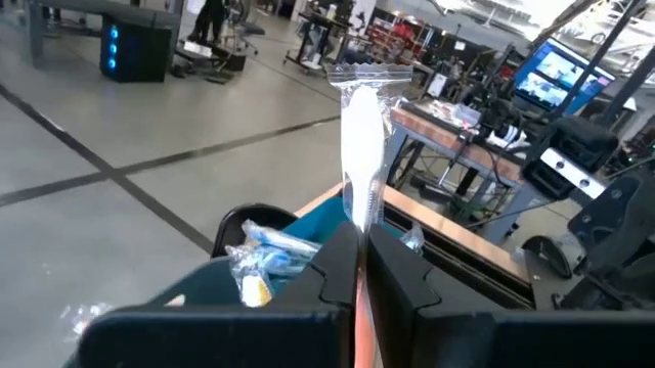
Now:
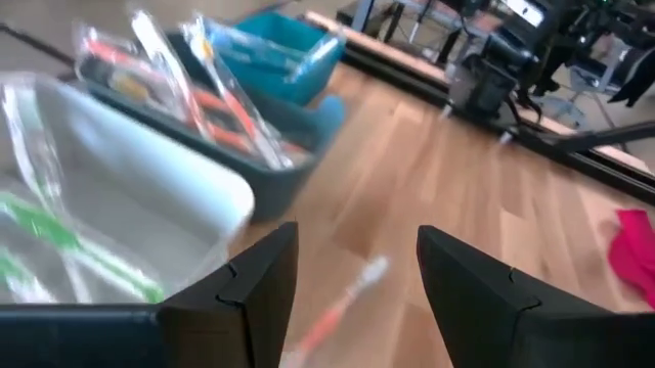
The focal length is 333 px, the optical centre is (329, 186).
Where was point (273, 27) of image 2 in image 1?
[334, 215]
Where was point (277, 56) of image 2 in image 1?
hidden
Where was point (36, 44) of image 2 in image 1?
[73, 144]
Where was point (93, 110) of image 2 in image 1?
out of view
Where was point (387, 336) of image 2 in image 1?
out of view
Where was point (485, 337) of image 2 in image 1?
on the gripper
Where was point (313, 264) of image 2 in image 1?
out of view
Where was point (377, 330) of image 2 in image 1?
out of view
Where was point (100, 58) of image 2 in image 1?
hidden
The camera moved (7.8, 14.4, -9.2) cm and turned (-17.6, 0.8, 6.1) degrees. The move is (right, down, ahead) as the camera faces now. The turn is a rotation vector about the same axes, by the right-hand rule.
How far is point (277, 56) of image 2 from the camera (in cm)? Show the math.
In image 1: hidden, so can't triangulate
Estimated depth ≈ 43.3 cm
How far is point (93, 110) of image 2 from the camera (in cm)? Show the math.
In image 1: out of view, so can't triangulate
Estimated depth ≈ 23.4 cm
